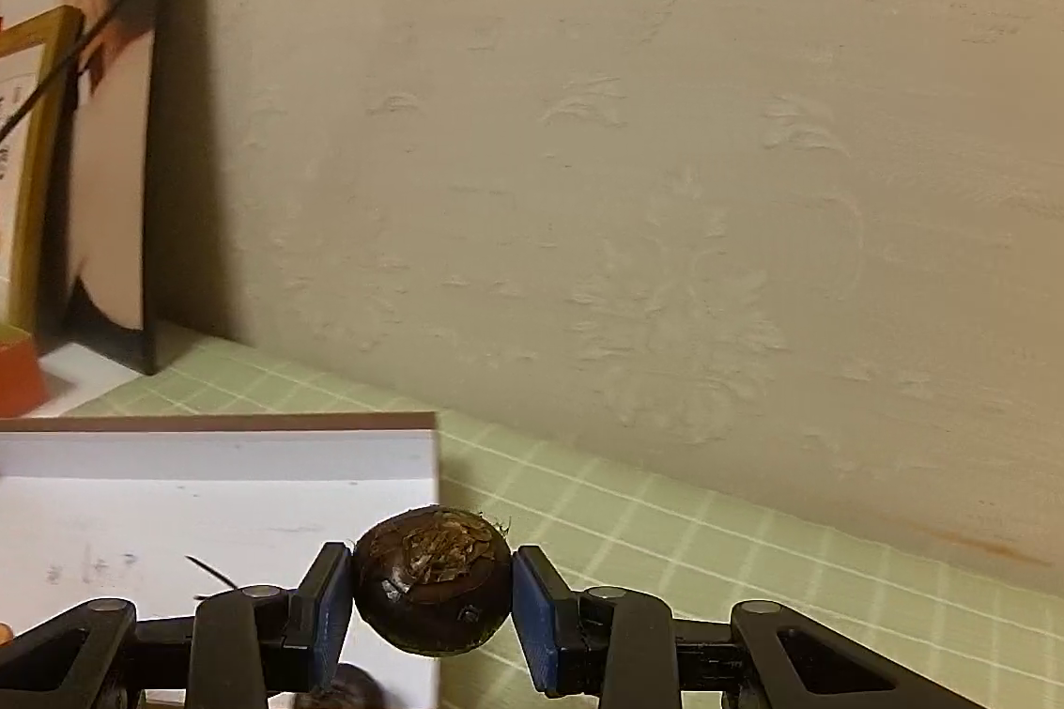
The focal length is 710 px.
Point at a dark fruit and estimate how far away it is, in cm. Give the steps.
Location: (431, 568)
Endpoints: (429, 506), (436, 655)
Size in the image = √((436 - 429)² + (655 - 506)²) = 149 px
Actual size ≈ 3.0 cm
Depth = focal length · actual size / size in the image = 710 · 3.0 / 149 = 14.3 cm
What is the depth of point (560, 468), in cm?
42.2
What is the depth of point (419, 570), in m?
0.130
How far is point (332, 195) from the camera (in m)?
0.512
